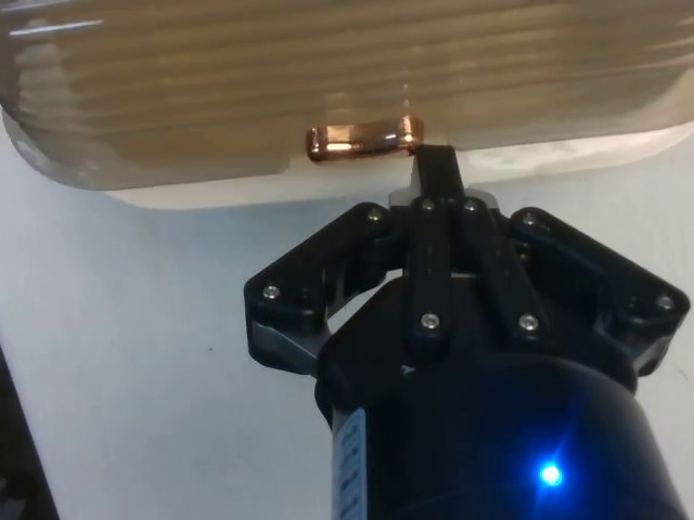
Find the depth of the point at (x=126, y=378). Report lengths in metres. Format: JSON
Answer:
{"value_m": 0.547}
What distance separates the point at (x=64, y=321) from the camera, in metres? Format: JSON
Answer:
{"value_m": 0.535}
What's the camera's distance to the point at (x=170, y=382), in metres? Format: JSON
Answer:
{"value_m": 0.543}
